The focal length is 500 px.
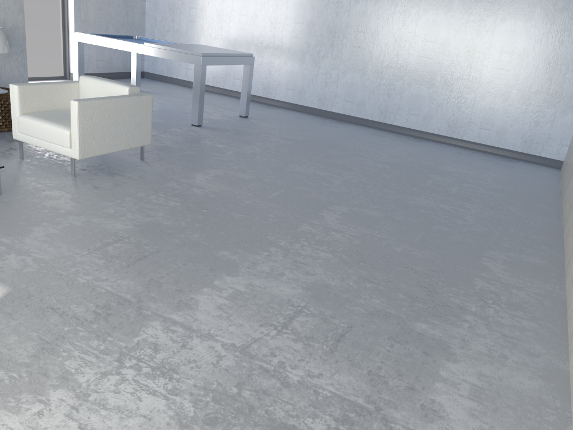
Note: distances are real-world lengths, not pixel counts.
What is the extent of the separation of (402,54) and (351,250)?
4641 mm

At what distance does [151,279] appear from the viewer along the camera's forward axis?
8.44ft

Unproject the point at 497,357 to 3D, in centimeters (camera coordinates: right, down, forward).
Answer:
(99, 67, 233)

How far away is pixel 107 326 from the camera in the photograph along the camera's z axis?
7.10ft

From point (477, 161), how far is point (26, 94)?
198 inches

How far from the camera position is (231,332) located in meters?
2.24

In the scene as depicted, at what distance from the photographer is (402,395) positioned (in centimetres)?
200

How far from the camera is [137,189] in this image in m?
3.76

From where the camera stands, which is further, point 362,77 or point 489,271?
point 362,77

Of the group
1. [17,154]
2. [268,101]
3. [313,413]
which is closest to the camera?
[313,413]

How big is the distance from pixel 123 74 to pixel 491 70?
5997 mm

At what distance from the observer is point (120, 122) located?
399cm

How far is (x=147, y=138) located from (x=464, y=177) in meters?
3.33

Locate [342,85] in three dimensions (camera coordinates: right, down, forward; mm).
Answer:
(840, -1946, 7487)

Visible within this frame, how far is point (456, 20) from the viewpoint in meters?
6.54

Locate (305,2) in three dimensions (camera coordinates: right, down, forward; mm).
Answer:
(288, -3167, 7401)

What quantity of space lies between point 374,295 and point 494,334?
0.63 metres

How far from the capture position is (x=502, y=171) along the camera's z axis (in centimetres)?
593

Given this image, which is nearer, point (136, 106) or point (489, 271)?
point (489, 271)

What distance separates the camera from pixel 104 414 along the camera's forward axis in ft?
5.61

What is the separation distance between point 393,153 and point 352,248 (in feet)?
9.98

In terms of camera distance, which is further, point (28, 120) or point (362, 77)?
point (362, 77)

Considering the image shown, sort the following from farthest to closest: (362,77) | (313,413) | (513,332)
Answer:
(362,77) → (513,332) → (313,413)
